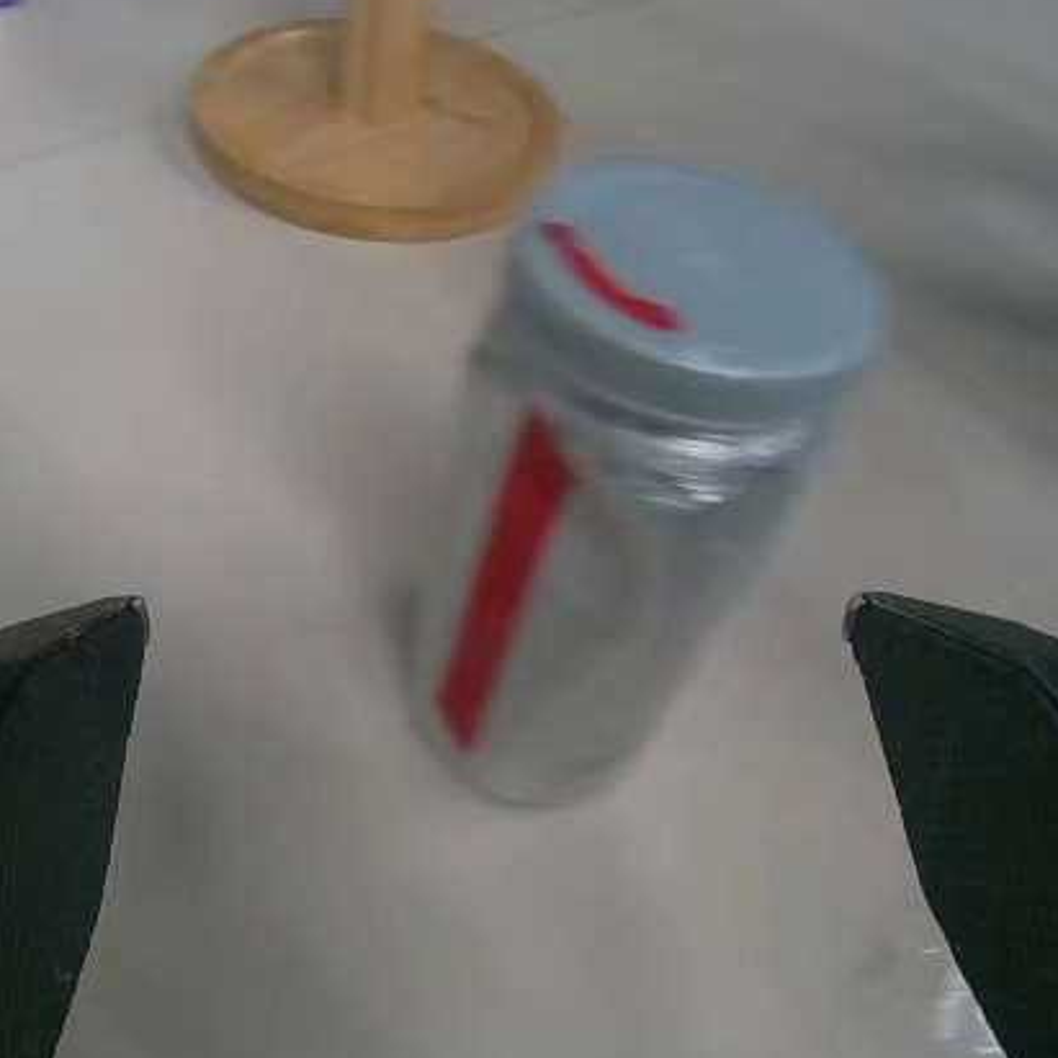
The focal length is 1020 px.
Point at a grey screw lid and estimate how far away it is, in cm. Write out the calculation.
Position in the image: (680, 292)
Opposite edges: (512, 247), (880, 347)
Span in pixels = √((880 − 512)² + (347 − 247)²) = 381 px
Actual span ≈ 4.9 cm
Distance from the camera = focal length × actual span ÷ span in pixels = 1020 × 4.9 ÷ 381 = 13.1 cm
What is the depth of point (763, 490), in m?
0.138
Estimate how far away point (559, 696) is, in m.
0.168
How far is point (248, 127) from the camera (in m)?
0.330
